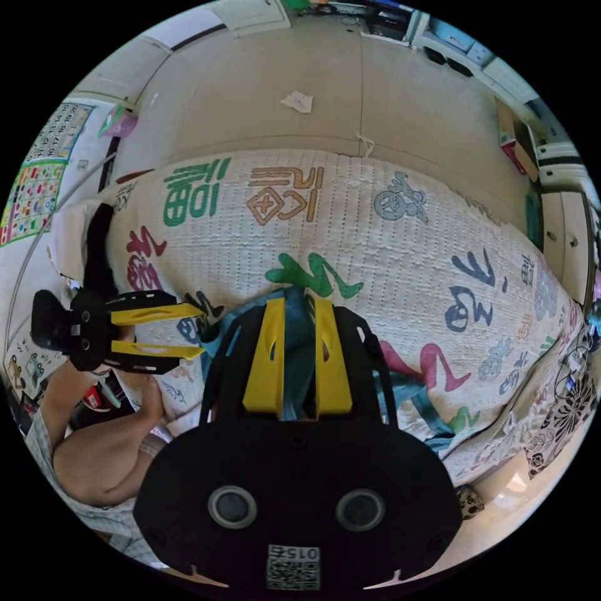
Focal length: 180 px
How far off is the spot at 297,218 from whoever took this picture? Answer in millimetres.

151 millimetres

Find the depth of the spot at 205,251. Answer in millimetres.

171 millimetres

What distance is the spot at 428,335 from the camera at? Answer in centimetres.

15.6 centimetres

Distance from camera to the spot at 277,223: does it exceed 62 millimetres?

Yes

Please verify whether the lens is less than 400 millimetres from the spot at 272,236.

Yes

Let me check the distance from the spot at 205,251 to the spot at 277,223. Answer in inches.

3.3 inches

